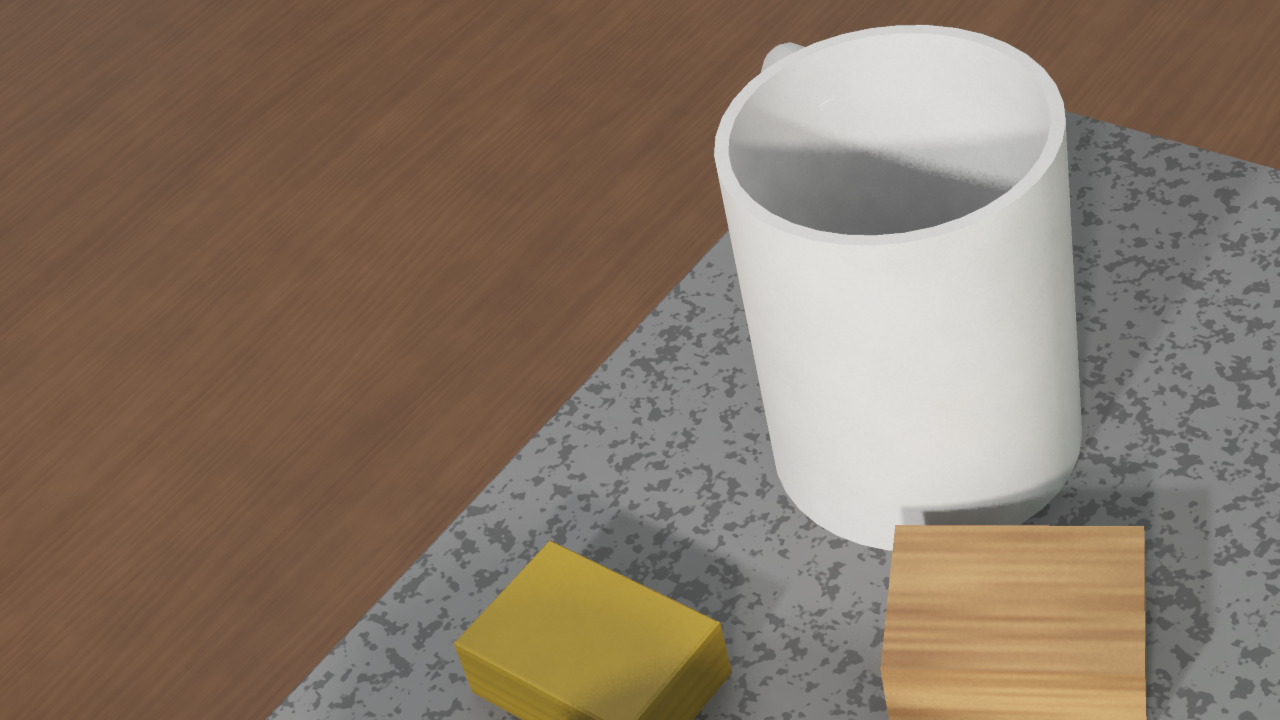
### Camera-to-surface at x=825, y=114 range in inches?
18.9 in

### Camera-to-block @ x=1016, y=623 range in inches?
17.1 in

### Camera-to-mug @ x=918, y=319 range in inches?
17.0 in

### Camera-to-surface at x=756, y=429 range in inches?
20.4 in

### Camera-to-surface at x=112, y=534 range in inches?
66.8 in

